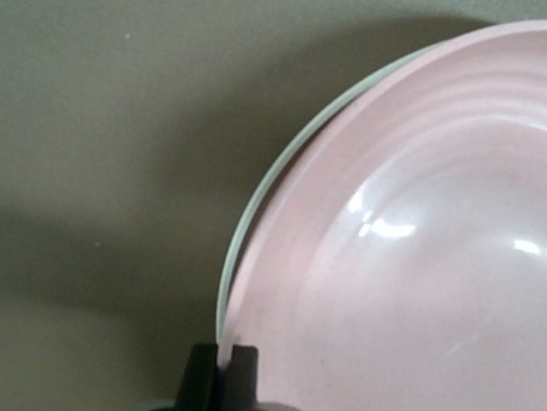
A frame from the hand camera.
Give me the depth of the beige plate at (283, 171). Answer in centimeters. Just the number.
17.5
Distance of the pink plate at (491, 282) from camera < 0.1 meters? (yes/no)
No
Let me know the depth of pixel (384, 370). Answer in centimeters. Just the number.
20.0
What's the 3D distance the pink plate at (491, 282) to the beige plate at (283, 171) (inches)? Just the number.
3.3
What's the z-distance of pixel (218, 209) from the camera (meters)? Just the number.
0.199
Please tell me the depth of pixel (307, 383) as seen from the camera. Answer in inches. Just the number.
7.5
